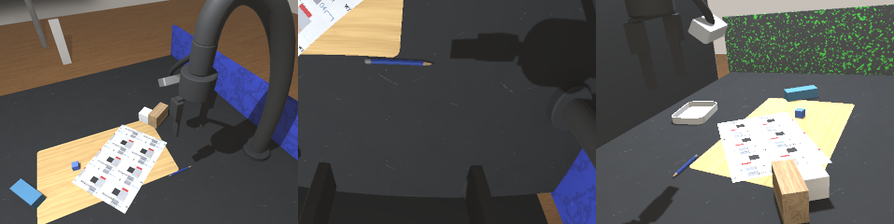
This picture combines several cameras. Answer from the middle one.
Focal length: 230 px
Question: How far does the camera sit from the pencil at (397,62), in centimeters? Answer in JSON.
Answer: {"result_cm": 28.4}

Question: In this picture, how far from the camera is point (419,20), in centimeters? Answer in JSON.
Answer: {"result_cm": 26.5}

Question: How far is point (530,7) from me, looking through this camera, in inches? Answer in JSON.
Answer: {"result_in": 10.7}

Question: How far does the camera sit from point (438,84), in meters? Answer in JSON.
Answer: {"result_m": 0.318}

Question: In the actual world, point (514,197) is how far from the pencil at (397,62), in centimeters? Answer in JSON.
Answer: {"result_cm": 51.6}

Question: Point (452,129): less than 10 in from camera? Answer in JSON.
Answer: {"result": false}

